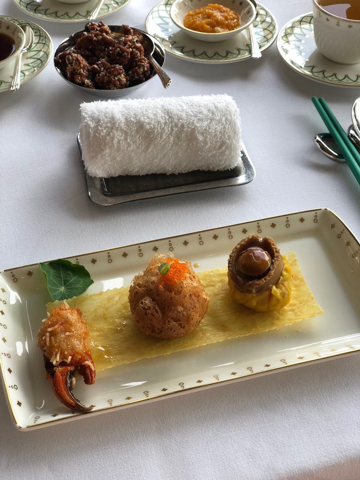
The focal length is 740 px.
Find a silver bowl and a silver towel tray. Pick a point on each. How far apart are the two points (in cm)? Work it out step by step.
Silver bowl: pixel (115, 92), depth ≈ 71.2 cm
Silver towel tray: pixel (162, 182), depth ≈ 66.4 cm
Offset across the image ≈ 10.1 cm
Depth offset = 71.2 - 66.4 = 4.8 cm
Straight-line distance = sqrt(offset across the image^2 + depth offset^2) = sqrt(10.1^2 + 4.8^2) = 11.2 cm
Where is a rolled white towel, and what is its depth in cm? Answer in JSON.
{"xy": [160, 135], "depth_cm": 64.8}
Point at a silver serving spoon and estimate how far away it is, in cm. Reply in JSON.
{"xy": [18, 57], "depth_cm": 74.4}
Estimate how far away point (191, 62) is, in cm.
79.6
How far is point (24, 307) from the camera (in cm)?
57.8
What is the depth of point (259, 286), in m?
0.559
